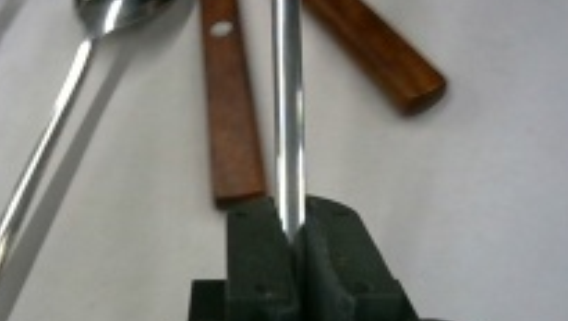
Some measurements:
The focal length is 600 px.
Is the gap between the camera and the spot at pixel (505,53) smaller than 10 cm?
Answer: no
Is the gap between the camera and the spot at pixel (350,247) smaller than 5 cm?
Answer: no
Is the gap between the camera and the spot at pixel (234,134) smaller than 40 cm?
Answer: yes
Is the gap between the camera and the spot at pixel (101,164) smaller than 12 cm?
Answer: no
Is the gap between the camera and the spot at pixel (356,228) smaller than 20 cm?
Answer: yes
